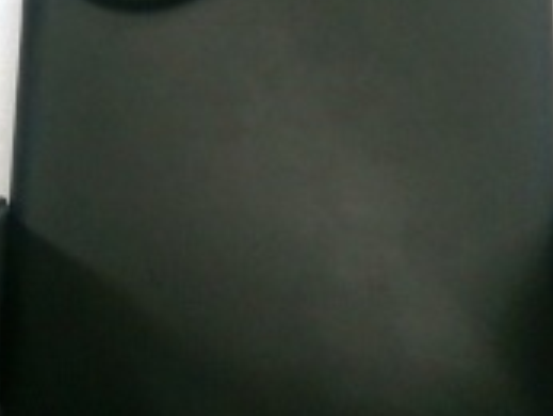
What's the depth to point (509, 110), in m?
0.09 m
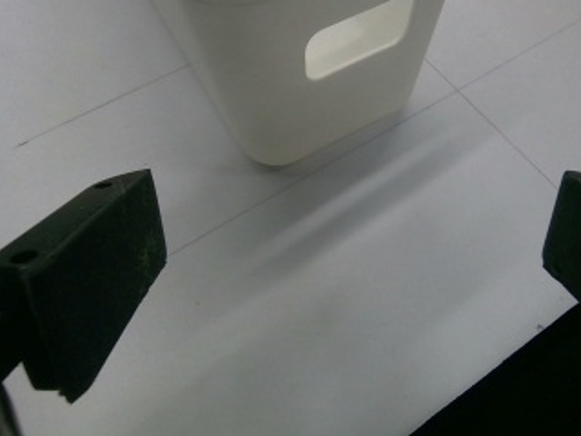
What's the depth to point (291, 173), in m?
0.18 m
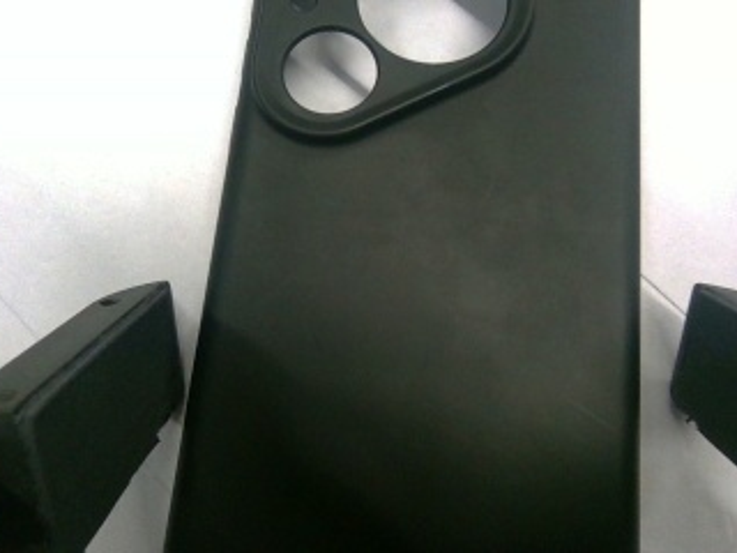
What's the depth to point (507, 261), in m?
0.09 m
